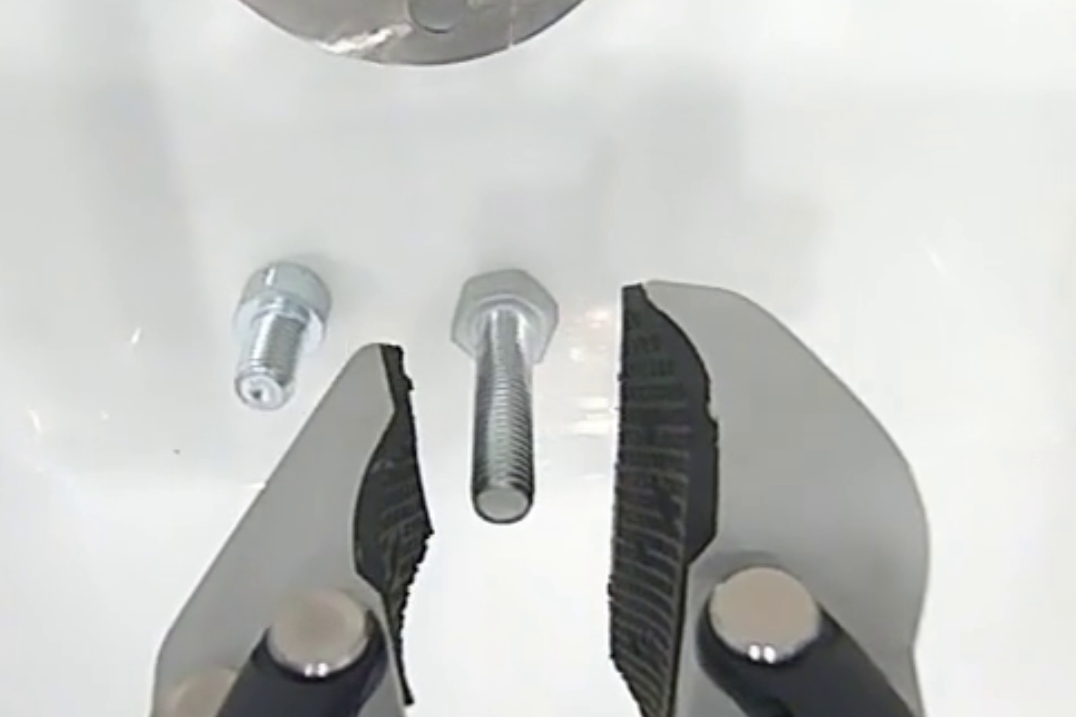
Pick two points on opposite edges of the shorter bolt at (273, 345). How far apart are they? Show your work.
True size ≈ 2.2 cm
Edge pixels: (257, 411), (294, 262)
Apparent size = sqrt((294 - 257)^2 + (411 - 262)^2) = 154 px
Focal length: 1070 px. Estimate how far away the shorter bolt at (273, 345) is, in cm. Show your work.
Depth = focal length * true size / apparent size = 1070 * 2.2 / 154 = 15.3 cm
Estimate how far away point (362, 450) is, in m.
0.107
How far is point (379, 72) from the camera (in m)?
0.133
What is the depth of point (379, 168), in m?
0.141
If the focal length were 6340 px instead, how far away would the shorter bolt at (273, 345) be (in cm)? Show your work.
Depth = focal length * true size / apparent size = 6340 * 2.2 / 154 = 90.6 cm
